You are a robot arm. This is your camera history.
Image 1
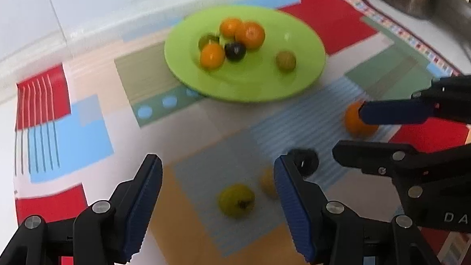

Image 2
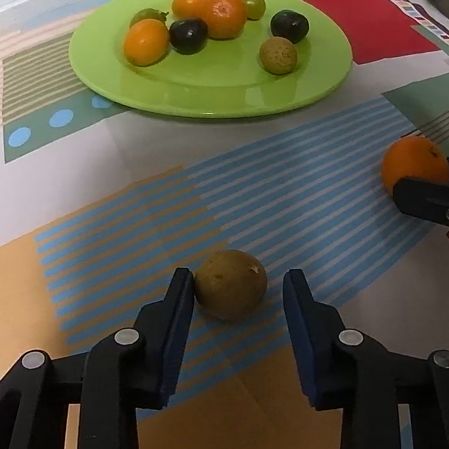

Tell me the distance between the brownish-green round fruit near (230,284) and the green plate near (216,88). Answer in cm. 13.0 centimetres
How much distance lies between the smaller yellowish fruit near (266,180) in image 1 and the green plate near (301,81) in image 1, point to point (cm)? 13.4 centimetres
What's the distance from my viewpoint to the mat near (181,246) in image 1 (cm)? 17.2 centimetres
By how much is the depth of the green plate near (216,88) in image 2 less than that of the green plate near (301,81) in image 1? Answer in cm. 8.5 centimetres
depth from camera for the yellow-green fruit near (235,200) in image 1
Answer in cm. 17.6 centimetres
